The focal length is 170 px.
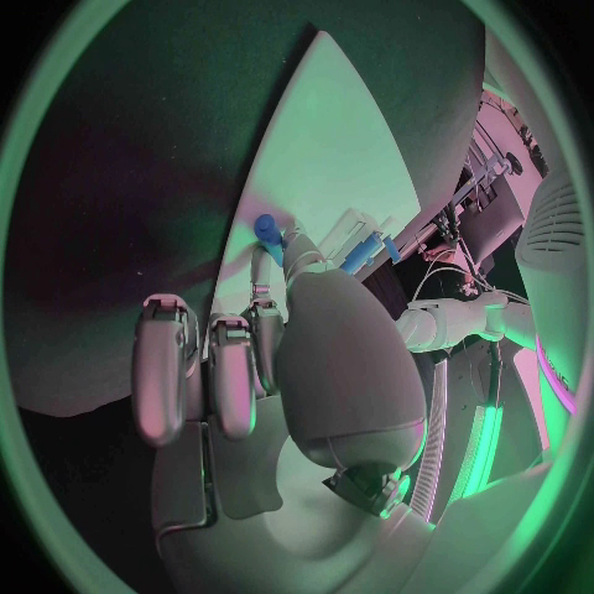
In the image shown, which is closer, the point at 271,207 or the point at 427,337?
the point at 271,207

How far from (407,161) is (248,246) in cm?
17.3

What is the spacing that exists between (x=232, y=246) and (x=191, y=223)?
31mm

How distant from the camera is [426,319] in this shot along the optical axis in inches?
12.33

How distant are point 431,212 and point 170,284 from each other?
66.1cm

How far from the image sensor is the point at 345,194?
0.124 metres

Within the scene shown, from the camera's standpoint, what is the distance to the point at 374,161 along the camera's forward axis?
104 mm

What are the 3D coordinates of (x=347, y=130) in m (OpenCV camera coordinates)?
(0.031, -0.076, 0.074)

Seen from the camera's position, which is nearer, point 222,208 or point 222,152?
point 222,152

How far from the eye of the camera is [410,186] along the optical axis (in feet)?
0.543

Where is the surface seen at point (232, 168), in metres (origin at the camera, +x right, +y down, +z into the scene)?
(-0.030, -0.050, 0.070)

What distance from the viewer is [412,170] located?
0.144 m

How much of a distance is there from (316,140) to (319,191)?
35mm

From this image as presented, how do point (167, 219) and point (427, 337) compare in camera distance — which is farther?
point (427, 337)

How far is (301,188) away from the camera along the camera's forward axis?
0.097 metres

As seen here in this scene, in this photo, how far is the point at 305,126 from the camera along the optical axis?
0.209ft

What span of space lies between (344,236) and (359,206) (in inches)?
1.17

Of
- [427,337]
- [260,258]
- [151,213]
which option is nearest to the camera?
[151,213]

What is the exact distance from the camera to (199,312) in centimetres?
15.7

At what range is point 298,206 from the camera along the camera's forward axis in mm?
109

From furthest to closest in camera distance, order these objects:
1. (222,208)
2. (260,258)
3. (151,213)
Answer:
(260,258)
(222,208)
(151,213)

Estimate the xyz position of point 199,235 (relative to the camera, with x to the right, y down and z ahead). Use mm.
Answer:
(-56, -30, 89)

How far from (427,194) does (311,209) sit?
316mm
